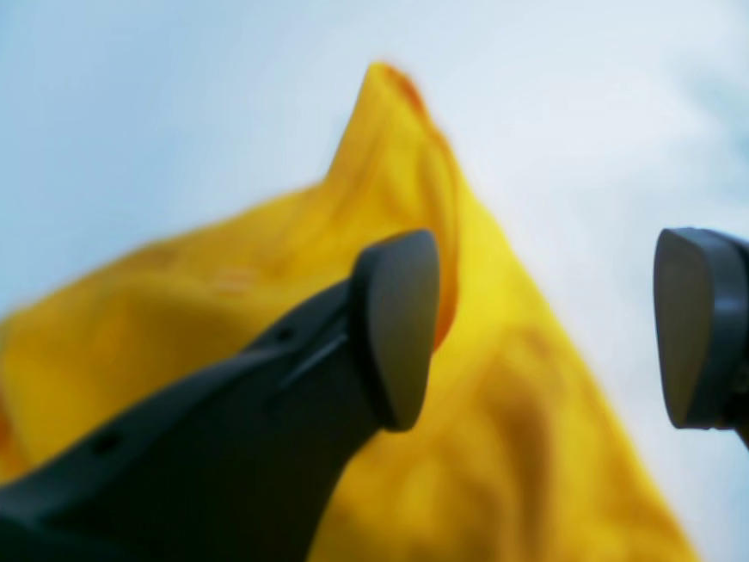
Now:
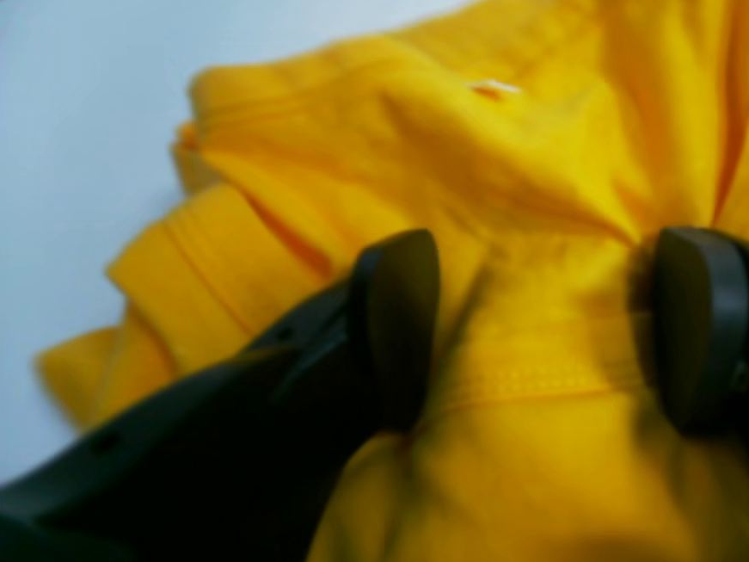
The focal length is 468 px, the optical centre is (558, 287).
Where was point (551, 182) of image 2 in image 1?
hidden
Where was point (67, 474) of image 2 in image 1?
on the gripper
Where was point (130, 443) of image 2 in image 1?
on the gripper
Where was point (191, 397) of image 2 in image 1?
on the gripper
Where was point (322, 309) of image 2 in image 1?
on the gripper
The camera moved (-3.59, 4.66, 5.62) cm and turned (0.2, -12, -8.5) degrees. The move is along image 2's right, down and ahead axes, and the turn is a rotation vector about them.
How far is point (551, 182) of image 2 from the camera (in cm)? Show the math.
In image 1: hidden, so can't triangulate
Depth by eye ≈ 10.9 cm
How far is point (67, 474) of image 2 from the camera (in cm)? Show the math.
In image 1: it moves with the camera, so can't triangulate
Depth by eye ≈ 5.0 cm
